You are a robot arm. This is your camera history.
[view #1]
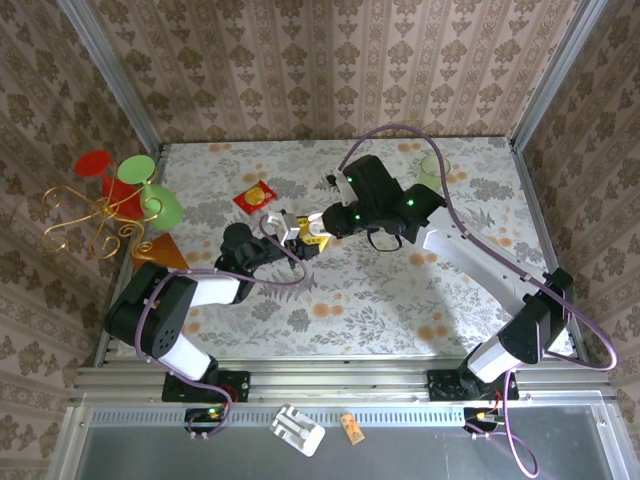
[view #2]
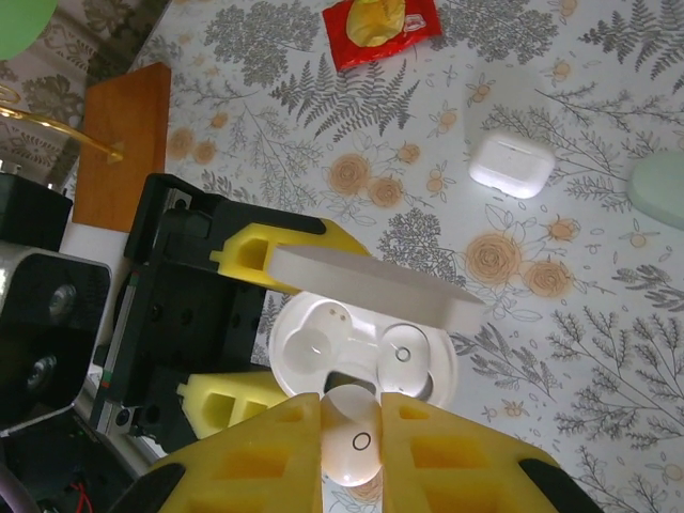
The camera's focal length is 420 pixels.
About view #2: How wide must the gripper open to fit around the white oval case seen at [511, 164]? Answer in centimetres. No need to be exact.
6 cm

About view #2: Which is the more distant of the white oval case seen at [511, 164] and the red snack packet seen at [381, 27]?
The red snack packet

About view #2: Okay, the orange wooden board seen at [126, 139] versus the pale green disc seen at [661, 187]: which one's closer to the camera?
The pale green disc

